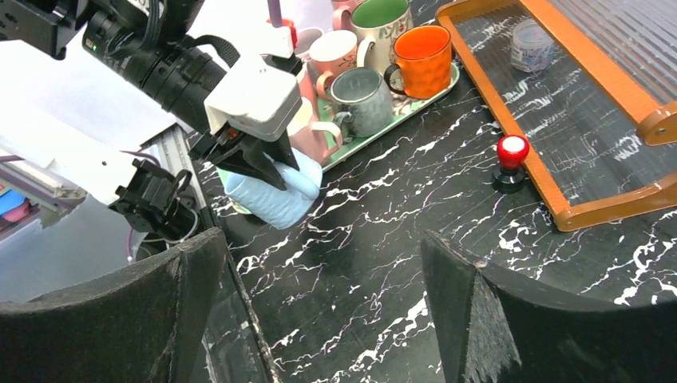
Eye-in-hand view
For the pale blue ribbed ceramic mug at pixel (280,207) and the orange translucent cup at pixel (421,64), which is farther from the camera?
orange translucent cup
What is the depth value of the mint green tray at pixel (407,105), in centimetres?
59.0
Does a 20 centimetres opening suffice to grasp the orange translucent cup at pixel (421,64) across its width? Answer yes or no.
yes
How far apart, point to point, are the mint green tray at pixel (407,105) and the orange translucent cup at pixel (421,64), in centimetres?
8.1
